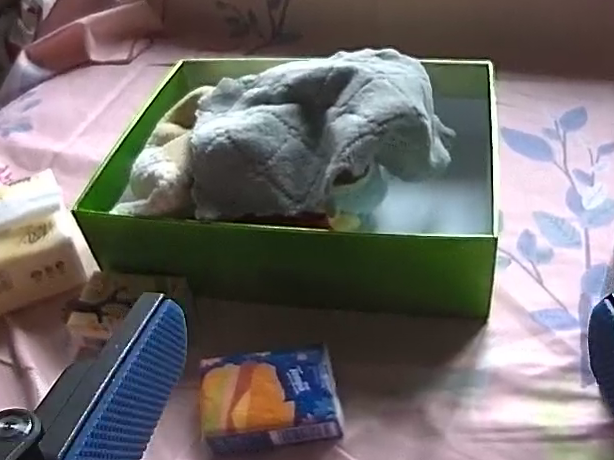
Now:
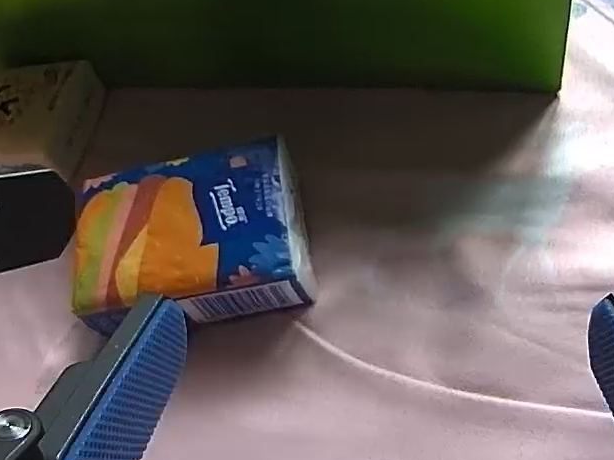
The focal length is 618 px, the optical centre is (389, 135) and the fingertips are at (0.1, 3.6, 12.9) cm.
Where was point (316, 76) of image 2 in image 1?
[339, 304]
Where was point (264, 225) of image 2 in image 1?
[320, 392]
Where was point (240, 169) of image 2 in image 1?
[304, 361]
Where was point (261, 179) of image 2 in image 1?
[316, 367]
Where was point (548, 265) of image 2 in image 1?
[475, 418]
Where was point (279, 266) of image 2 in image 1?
[329, 414]
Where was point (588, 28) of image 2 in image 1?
[510, 275]
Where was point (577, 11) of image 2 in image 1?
[503, 267]
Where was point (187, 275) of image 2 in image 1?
[275, 417]
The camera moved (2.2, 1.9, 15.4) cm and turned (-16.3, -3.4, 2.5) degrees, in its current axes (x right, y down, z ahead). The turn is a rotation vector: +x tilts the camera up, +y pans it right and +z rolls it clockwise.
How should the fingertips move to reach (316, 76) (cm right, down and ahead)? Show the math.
Match in image 1: (339, 304)
Lens distortion: small
Without the rotation = (339, 304) rotated by (16.3, 3.4, -2.5) degrees = (380, 125)
Shift in x = 380 - 316 = 64 px
Pixels from centre = 380 - 389 = -9 px
Depth = (focal length * move right - pixels from centre * move ahead) / shift = (618 * 2.2 - (-9) * 15.4) / 64 = (1359.6 - (-138.6)) / 64 = 1498.2 / 64 = 23.4 cm
Right of the camera = (x - centre x) * depth / focal length = (316 - 389) * 23.4 / 618 = -2.8 cm
Down from the camera = (y - centre y) * depth / focal length = (76 - 135) * 23.4 / 618 = -2.2 cm
From the fingertips = (right, down, depth) - fingertips = (-2.8, -2.2, 23.4) - (0.1, 3.6, 12.9) = (-2.9, -5.8, 10.5) cm
Between the fingers? no
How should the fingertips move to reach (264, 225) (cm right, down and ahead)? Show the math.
Match in image 1: (320, 392)
Lens distortion: noticeable, but triangulation still works here
Without the rotation = (320, 392) rotated by (16.3, 3.4, -2.5) degrees = (367, 204)
Shift in x = 367 - 264 = 103 px
Pixels from centre = 367 - 389 = -22 px
Depth = (focal length * move right - pixels from centre * move ahead) / shift = (618 * 2.2 - (-22) * 15.4) / 103 = (1359.6 - (-338.8)) / 103 = 1698.4 / 103 = 16.5 cm
Right of the camera = (x - centre x) * depth / focal length = (264 - 389) * 16.5 / 618 = -3.3 cm
Down from the camera = (y - centre y) * depth / focal length = (225 - 135) * 16.5 / 618 = 2.4 cm
From the fingertips = (right, down, depth) - fingertips = (-3.3, 2.4, 16.5) - (0.1, 3.6, 12.9) = (-3.4, -1.2, 3.6) cm
Between the fingers? no
